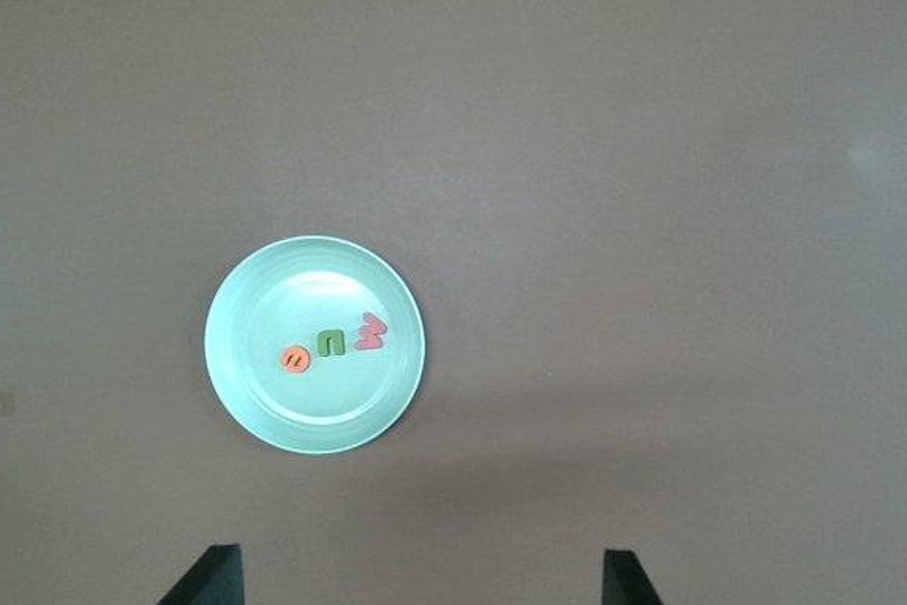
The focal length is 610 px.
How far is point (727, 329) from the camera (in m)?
0.58
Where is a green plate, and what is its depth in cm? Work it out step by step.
Location: (299, 408)
Edges: (204, 345), (425, 345)
Size in pixels = 425 − 204 = 221 px
Actual size ≈ 20.0 cm
Distance from the camera = focal length × actual size / size in pixels = 610 × 20.0 / 221 = 55.2 cm
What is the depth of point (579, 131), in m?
0.56
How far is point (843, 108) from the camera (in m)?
0.56
